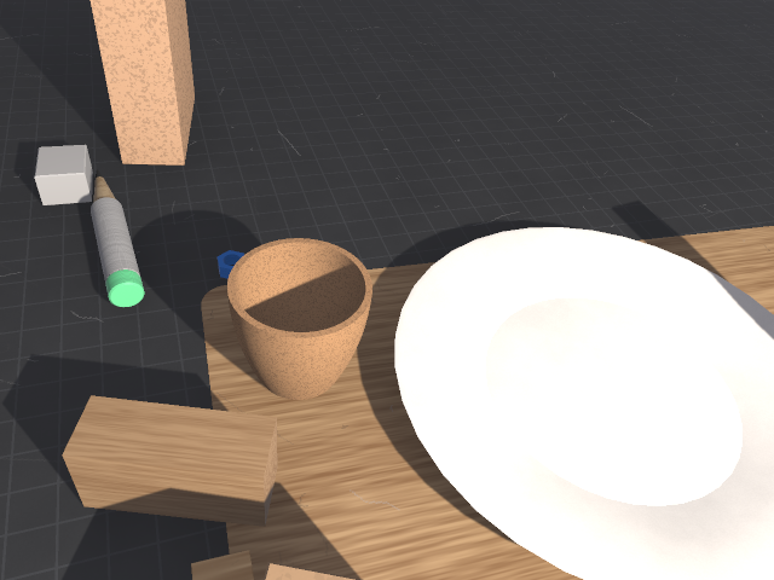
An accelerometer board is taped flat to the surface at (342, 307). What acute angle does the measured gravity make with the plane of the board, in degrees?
11°
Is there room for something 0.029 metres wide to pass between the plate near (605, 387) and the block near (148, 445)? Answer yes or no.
Yes
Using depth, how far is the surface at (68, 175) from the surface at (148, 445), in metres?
0.227 metres
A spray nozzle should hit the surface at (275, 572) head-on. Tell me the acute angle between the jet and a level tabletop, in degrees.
89°
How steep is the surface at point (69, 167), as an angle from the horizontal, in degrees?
1°
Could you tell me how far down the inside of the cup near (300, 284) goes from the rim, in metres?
0.059 metres
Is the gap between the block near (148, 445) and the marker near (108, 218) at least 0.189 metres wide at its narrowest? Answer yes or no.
No
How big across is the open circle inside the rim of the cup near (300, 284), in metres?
0.061 metres
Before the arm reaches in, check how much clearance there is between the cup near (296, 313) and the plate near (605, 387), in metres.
0.021 metres
